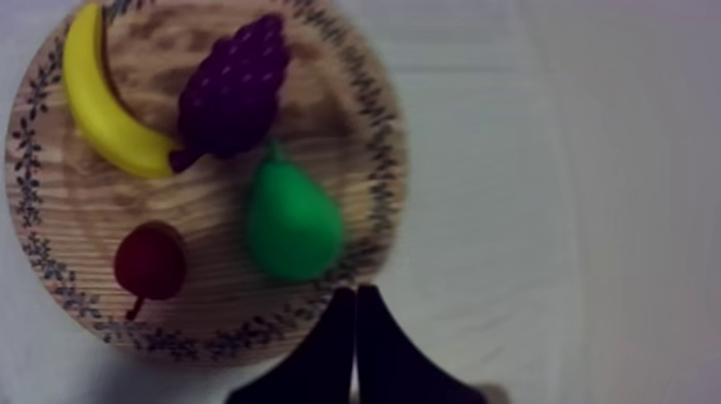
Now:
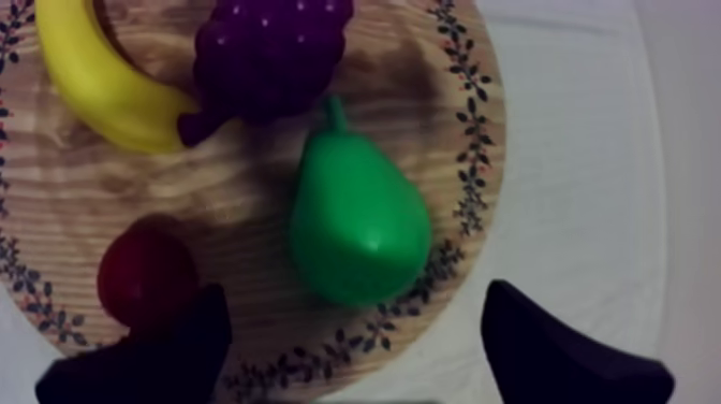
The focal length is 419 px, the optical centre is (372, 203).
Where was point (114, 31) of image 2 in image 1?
[119, 91]
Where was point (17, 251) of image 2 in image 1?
[49, 249]
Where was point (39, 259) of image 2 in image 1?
[65, 254]
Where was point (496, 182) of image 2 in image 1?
[401, 192]
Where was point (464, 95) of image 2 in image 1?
[372, 130]
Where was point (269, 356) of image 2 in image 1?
[236, 323]
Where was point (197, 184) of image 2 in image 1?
[182, 200]
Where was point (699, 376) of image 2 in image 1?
[622, 356]
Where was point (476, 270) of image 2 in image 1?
[392, 259]
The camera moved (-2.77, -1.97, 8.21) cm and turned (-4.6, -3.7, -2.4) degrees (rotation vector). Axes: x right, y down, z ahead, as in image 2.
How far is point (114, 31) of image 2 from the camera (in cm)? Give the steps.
Match in image 1: (119, 91)
Lens distortion: too large to triangulate
Depth by eye ≈ 16.7 cm
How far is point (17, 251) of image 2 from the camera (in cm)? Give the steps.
Match in image 1: (49, 249)
Lens distortion: too large to triangulate
Depth by eye ≈ 15.1 cm
